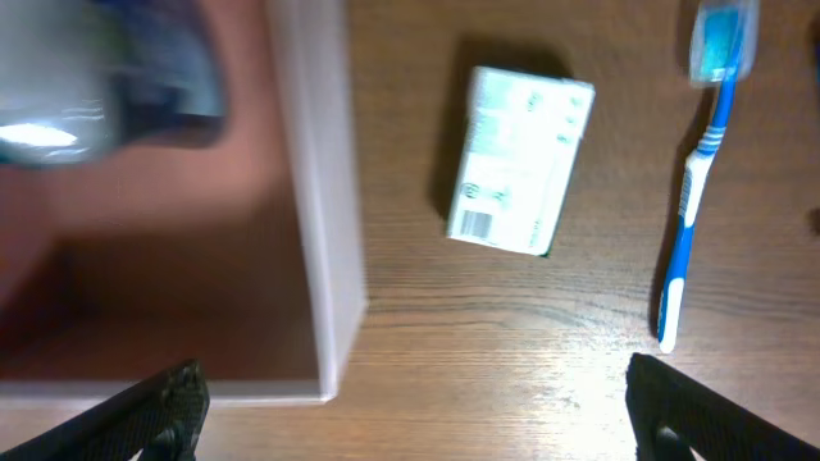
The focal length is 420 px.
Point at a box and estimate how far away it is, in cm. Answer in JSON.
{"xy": [528, 108], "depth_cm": 19.7}
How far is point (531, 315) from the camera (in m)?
0.256
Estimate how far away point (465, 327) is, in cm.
26.1
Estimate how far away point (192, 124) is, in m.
0.201
